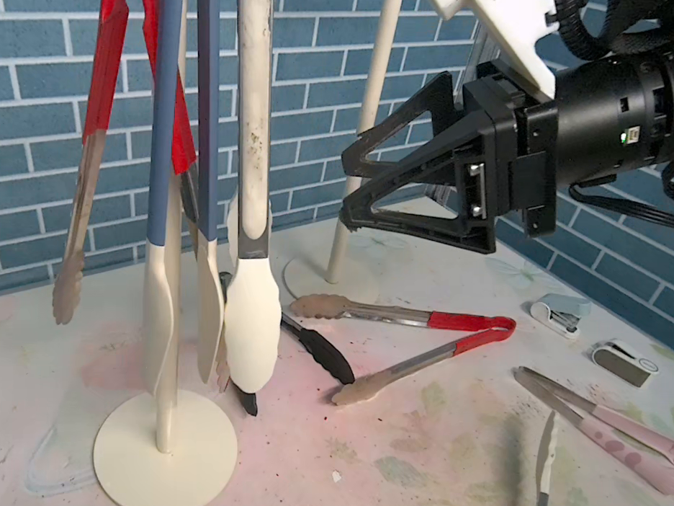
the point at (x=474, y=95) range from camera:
279 millimetres
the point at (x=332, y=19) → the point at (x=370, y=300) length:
383 millimetres
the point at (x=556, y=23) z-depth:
245 millimetres
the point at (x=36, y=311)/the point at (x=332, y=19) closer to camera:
the point at (x=36, y=311)
